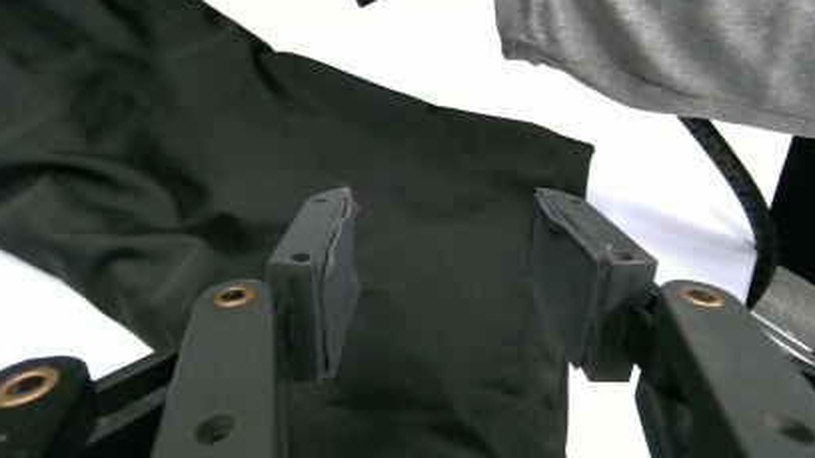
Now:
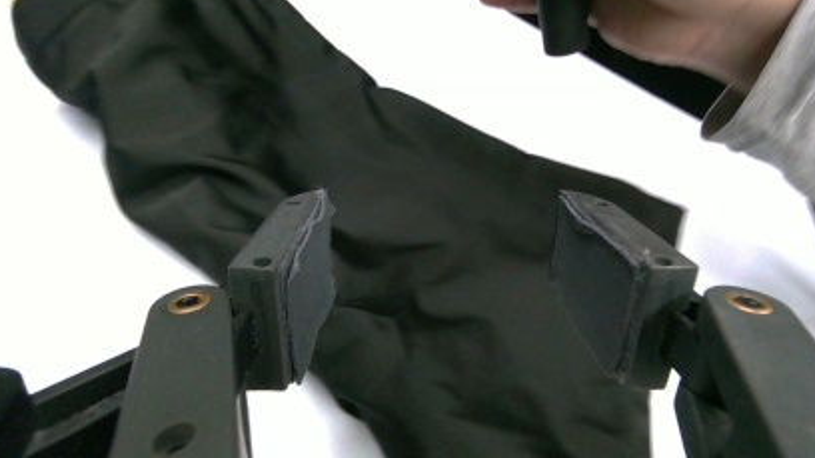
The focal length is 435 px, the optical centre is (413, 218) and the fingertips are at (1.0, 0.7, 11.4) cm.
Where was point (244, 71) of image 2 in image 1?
[104, 50]
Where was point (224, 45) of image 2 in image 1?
[76, 22]
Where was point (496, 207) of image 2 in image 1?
[404, 167]
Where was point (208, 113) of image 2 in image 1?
[50, 103]
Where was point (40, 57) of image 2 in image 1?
out of view
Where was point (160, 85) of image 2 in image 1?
out of view
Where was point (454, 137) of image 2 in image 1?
[357, 97]
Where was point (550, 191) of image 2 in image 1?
[461, 142]
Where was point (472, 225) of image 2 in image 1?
[379, 190]
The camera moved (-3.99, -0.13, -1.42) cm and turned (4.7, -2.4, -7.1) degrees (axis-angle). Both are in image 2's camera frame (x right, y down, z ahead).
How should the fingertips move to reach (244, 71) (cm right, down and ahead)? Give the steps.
Match in image 1: (104, 50)
Lens distortion: small
Without the rotation = (104, 50) rotated by (-4.7, 2.4, 7.1) degrees = (159, 60)
Parallax in x = 159 - 244 = -85 px
Pixels from centre = 159 - 413 = -254 px
Depth = (focal length * move right - pixels from centre * move ahead) / parallax = (435 * (-3.99) - (-254) * (-1.42)) / (-85) = (-1735.65 - 360.68) / (-85) = -2096.33 / (-85) = 24.7 cm
Right of the camera = (x - centre x) * depth / focal length = (244 - 413) * 24.7 / 435 = -9.6 cm
Down from the camera = (y - centre y) * depth / focal length = (71 - 218) * 24.7 / 435 = -8.3 cm
Offset = (right, down, depth) - fingertips = (-9.6, -8.3, 24.7) - (1.0, 0.7, 11.4) = (-10.6, -9.0, 13.3) cm
Is that point where the fingertips would close? no
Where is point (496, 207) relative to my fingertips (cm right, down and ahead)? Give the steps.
Match in image 1: (404, 167)
Lens distortion: small
Without the rotation = (404, 167) rotated by (-4.7, 2.4, 7.1) degrees = (426, 203)
Parallax in x = 426 - 496 = -70 px
Pixels from centre = 426 - 413 = 13 px
Depth = (focal length * move right - pixels from centre * move ahead) / parallax = (435 * (-3.99) - 13 * (-1.42)) / (-70) = (-1735.65 - (-18.46)) / (-70) = -1717.19 / (-70) = 24.5 cm
Right of the camera = (x - centre x) * depth / focal length = (496 - 413) * 24.5 / 435 = 4.7 cm
Down from the camera = (y - centre y) * depth / focal length = (207 - 218) * 24.5 / 435 = -0.6 cm
Offset = (right, down, depth) - fingertips = (4.7, -0.6, 24.5) - (1.0, 0.7, 11.4) = (3.7, -1.3, 13.1) cm
Is that point where the fingertips would close? no
